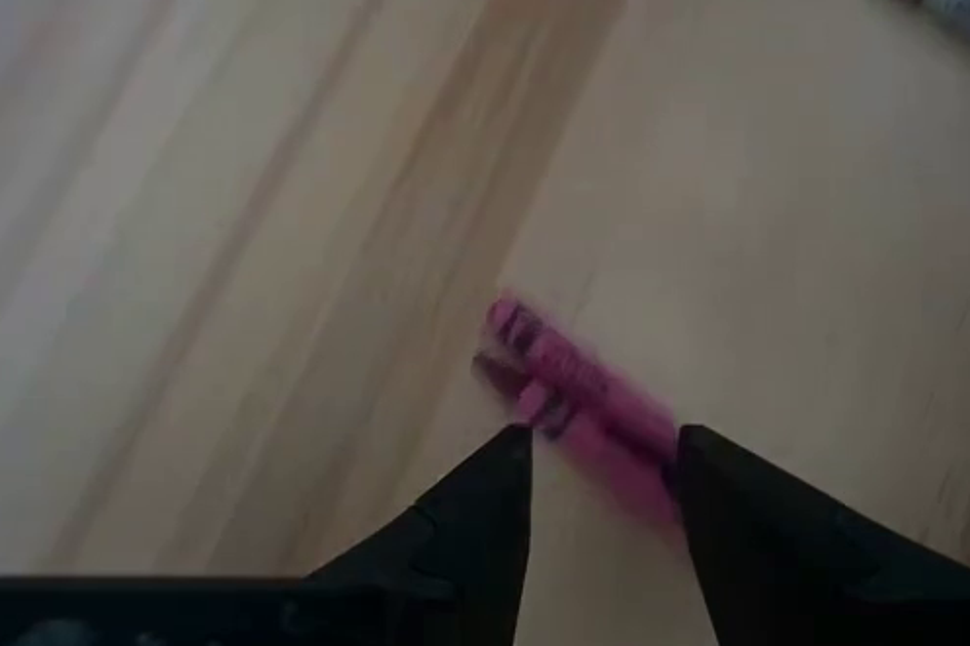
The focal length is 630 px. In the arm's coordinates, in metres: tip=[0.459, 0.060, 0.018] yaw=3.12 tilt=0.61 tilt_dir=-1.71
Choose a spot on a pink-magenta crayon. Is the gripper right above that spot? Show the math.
Pink-magenta crayon: pixel (551, 354)
Spot straight below the gripper: (597, 464)
Gap right in the picture ≈ -0.009 m
Gap up in the picture ≈ 0.021 m
Picture right, in the arm's axes = (cos(yaw), sin(yaw)) = (cos(3.12), sin(3.12)) = (-1.000, 0.022)
Picture up, in the arm's axes = (-sin(yaw), cos(yaw)) = (-0.022, -1.000)
Move = gap right × picture right + gap up × picture up = -0.009 × (-1.000, 0.022) + 0.021 × (-0.022, -1.000) = (0.009, -0.021) m
Target = tip + move = (0.459, 0.060) + (0.009, -0.021) = (0.468, 0.039) m
Length of the move = √(0.009² + (-0.021)²) = 0.023 m
Lined up (within 0.02 m)? 0.023 ≥ 0.02, so no
